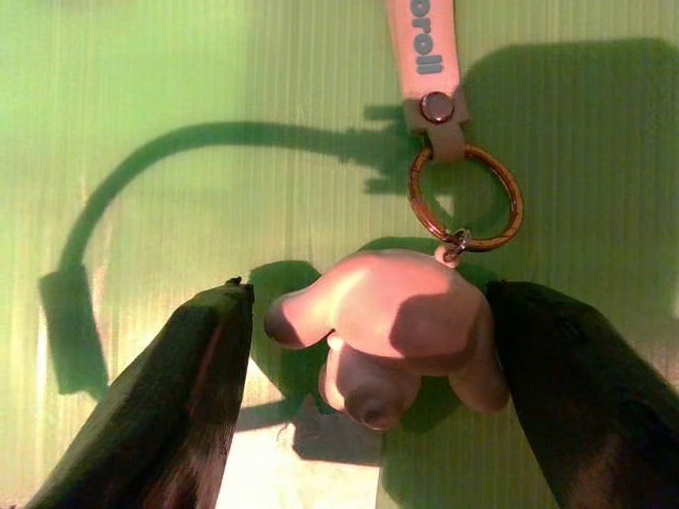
Depth of pixel column 61, row 326 from the viewer, in millimetres? Leave out the unit.
115
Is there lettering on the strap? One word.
Yes
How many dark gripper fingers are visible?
Two
Looking at this photo, is the pink keychain charm seen at column 387, row 329 or pixel column 281, row 101 farther from where the picture was taken?
pixel column 281, row 101
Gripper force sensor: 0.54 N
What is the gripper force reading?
0.54 N
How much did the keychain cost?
Can't tell from the photo
